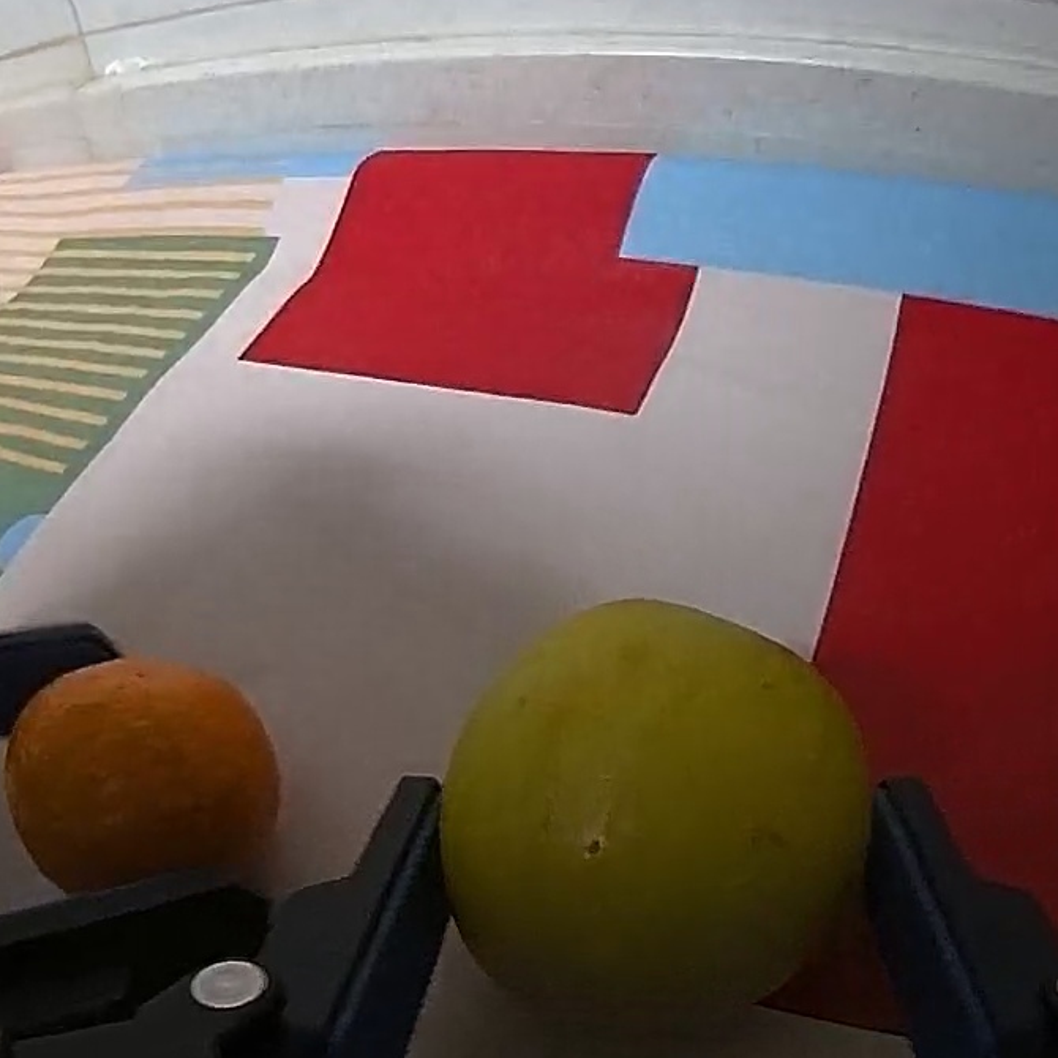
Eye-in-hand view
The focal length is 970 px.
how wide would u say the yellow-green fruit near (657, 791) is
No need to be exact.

Roughly 5 centimetres.

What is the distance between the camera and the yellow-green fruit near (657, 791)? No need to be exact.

Roughly 9 centimetres.

